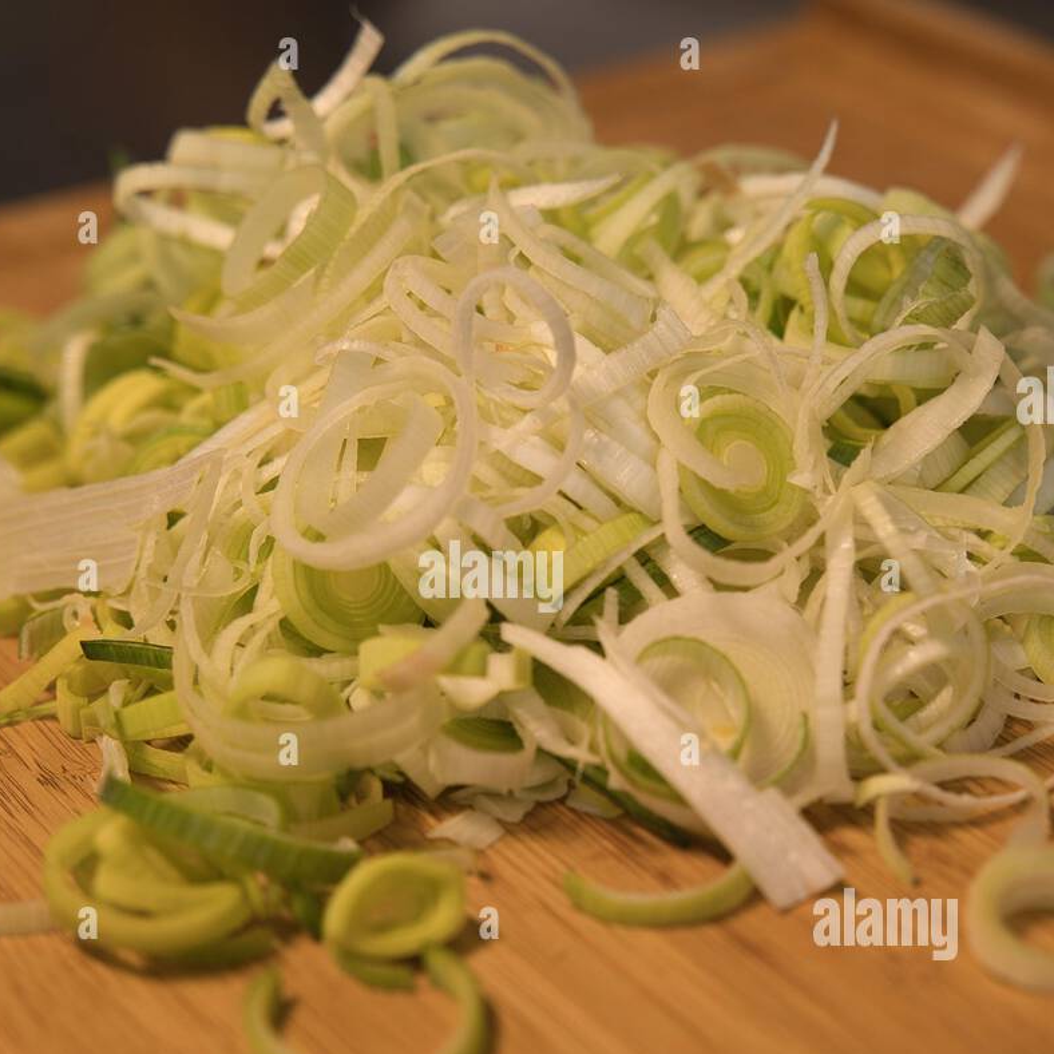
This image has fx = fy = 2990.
In the real world, the longest dimension of the white leek slice at (705,780) is about 5.6 cm.
The estimated width of the scattered leek piece at (230,837) is 0.6 cm.
The estimated length of the scattered leek piece at (230,837) is 3.5 cm.
